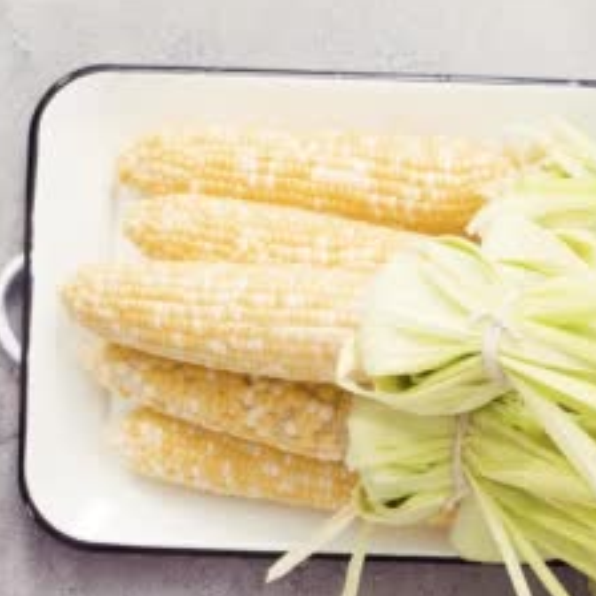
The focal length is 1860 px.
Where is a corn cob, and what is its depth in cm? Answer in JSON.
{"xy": [325, 171], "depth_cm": 89.1}
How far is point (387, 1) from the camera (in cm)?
96.4
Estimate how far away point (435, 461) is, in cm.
85.3
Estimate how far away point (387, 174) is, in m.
0.888
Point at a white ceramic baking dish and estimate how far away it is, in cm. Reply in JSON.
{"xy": [94, 232], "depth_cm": 93.8}
